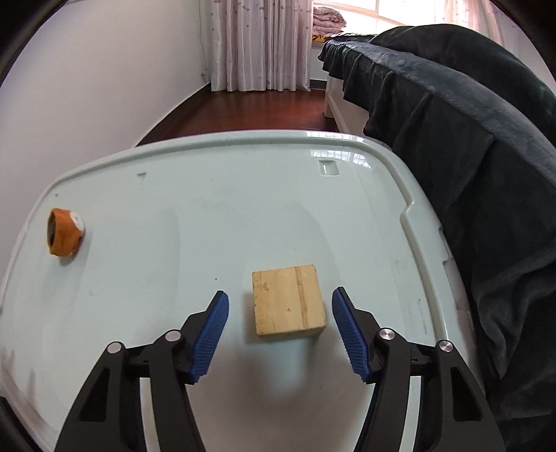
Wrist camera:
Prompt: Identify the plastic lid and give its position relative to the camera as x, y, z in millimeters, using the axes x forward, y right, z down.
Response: (194, -69, -44)

